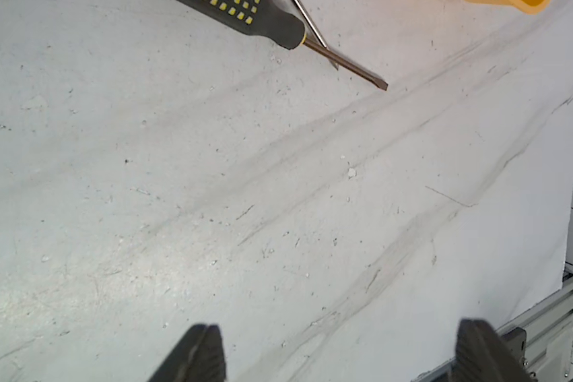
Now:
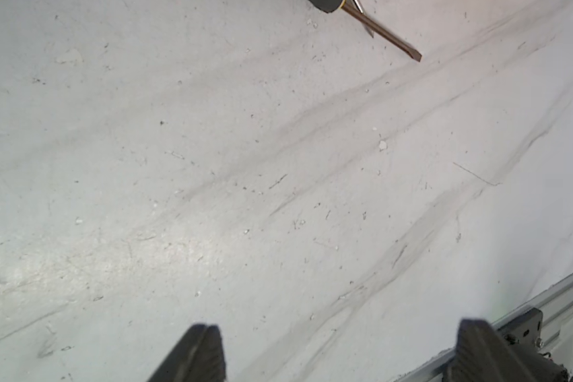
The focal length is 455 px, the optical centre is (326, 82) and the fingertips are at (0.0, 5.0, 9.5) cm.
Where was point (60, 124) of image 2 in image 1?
[25, 167]
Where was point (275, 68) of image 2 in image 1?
[240, 103]
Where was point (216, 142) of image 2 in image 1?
[181, 177]
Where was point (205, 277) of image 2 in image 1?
[173, 309]
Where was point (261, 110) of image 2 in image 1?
[226, 144]
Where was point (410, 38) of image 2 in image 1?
[376, 68]
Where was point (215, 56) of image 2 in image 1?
[179, 96]
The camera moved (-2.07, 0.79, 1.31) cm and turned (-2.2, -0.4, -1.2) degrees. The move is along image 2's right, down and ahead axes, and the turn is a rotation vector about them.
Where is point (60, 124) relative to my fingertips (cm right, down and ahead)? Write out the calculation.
Same point in image 1: (25, 167)
Lens distortion: small
Corrected for the turn = (25, 167) rotated by (2.2, 0.4, 1.2) degrees = (30, 142)
Shift in x = 30 − 60 = -30 px
Pixels from centre = 30 − 326 = -296 px
Depth = (focal length × move right − pixels from centre × move ahead) / shift = (455 × (-2.07) − (-296) × 1.31) / (-30) = (-941.85 − (-387.76)) / (-30) = -554.09 / (-30) = 18.5 cm
Right of the camera = (x − centre x) × depth / focal length = (60 − 326) × 18.5 / 455 = -10.8 cm
Down from the camera = (y − centre y) × depth / focal length = (124 − 82) × 18.5 / 455 = 1.7 cm
From the fingertips = (right, down, depth) − fingertips = (-10.8, 1.7, 18.5) − (0.0, 5.0, 9.5) = (-10.8, -3.3, 9.0) cm
Would the fingertips close on that exact spot? no
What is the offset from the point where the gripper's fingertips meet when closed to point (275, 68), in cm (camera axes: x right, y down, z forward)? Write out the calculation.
Same point in image 1: (240, 103)
Lens distortion: small
Corrected for the turn = (240, 103) rotated by (2.2, 0.4, 1.2) degrees = (243, 84)
Shift in x = 243 − 275 = -32 px
Pixels from centre = 243 − 326 = -83 px
Depth = (focal length × move right − pixels from centre × move ahead) / shift = (455 × (-2.07) − (-83) × 1.31) / (-32) = (-941.85 − (-108.73)) / (-32) = -833.12 / (-32) = 26.0 cm
Right of the camera = (x − centre x) × depth / focal length = (275 − 326) × 26.0 / 455 = -2.9 cm
Down from the camera = (y − centre y) × depth / focal length = (68 − 82) × 26.0 / 455 = -0.8 cm
From the fingertips = (right, down, depth) − fingertips = (-2.9, -0.8, 26.0) − (0.0, 5.0, 9.5) = (-2.9, -5.8, 16.5) cm
Would the fingertips close on that exact spot? no
